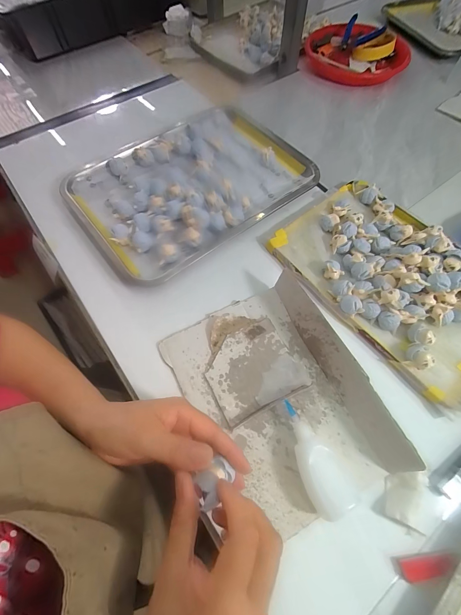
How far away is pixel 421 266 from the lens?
0.36 meters

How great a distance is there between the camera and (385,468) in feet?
0.90

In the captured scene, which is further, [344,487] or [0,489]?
[344,487]

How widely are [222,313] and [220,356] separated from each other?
5.6 cm

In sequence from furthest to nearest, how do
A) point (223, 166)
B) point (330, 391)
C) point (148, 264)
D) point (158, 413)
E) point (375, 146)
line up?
1. point (375, 146)
2. point (223, 166)
3. point (148, 264)
4. point (330, 391)
5. point (158, 413)

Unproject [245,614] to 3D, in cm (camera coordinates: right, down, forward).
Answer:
(0.8, 17.2, 15.5)

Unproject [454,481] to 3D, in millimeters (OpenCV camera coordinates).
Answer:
(223, 173, 274)

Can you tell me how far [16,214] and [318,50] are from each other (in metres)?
1.40

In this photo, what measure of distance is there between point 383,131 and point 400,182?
148 millimetres

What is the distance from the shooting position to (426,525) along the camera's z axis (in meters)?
0.26

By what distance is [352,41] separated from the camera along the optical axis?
637 mm

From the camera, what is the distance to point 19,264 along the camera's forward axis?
4.917ft

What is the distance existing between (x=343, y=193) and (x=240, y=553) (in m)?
0.47

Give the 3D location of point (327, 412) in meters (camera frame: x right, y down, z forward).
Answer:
(0.106, 0.115, 0.302)

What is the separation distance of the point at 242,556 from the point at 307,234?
37.5cm

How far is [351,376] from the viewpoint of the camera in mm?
287

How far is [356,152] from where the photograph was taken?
504 mm

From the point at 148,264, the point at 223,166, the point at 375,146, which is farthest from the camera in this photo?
the point at 375,146

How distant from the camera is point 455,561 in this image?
0.780 ft

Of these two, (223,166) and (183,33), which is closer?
(223,166)

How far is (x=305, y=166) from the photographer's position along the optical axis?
45.9 centimetres

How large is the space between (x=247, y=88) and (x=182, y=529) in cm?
77.0

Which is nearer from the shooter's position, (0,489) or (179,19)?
(0,489)
